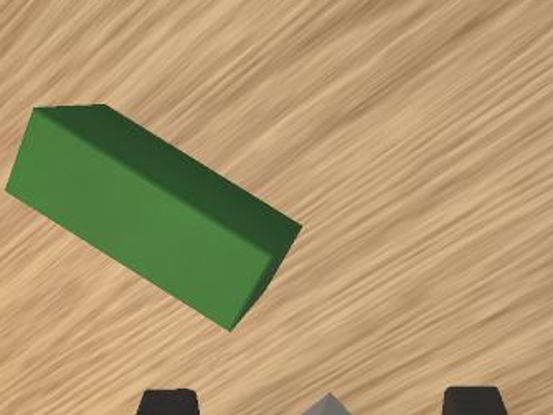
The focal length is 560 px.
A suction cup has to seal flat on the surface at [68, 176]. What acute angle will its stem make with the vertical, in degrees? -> 0°
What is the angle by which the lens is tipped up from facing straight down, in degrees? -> 19°
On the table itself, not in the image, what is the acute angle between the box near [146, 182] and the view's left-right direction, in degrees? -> 29°
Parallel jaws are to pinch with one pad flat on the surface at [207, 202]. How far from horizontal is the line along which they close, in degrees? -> 0°
